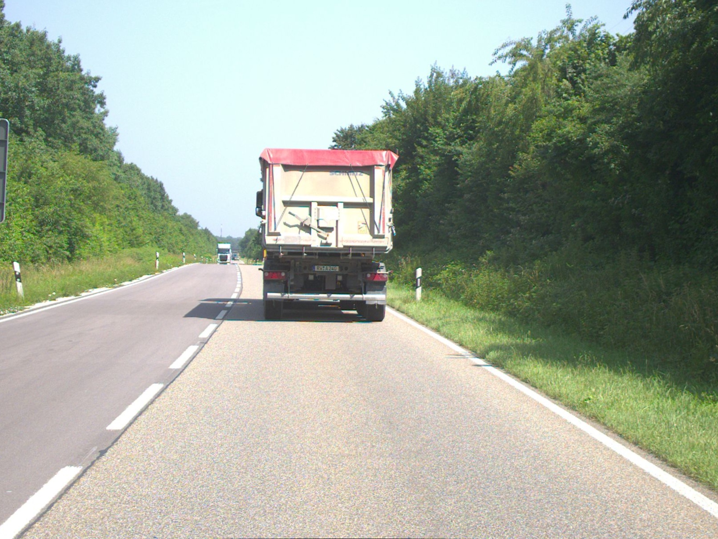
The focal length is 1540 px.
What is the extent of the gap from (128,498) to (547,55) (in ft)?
131

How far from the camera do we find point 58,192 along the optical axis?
71218 mm

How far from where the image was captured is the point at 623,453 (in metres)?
11.5

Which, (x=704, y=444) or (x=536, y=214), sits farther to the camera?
(x=536, y=214)

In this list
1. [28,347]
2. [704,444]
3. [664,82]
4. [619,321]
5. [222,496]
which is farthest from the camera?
[664,82]

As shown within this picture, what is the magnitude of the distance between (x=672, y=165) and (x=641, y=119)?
1.21 m

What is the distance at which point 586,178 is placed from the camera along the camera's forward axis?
40.6 metres

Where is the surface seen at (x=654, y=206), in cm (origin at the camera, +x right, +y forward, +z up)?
(614, 3203, 130)

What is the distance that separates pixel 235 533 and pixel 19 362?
10.9m

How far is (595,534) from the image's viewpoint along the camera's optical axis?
8.35 metres

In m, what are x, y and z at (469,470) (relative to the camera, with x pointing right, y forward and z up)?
(0.75, 10.47, -1.35)

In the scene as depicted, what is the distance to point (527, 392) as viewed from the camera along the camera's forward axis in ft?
53.4

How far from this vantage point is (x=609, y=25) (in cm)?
4830

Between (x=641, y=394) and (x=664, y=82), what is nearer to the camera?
(x=641, y=394)

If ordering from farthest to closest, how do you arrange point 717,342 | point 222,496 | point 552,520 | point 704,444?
1. point 717,342
2. point 704,444
3. point 222,496
4. point 552,520

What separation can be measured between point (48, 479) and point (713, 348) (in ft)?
32.9

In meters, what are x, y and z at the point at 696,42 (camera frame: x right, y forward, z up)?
(5.51, 25.18, 3.68)

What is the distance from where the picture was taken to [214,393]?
1560 centimetres

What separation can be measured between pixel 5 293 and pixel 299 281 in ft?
24.3

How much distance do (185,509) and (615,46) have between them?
32.0 metres

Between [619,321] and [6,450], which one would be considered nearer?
[6,450]

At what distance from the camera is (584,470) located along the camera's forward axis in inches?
420

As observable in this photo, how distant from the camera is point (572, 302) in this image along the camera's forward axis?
28925 millimetres
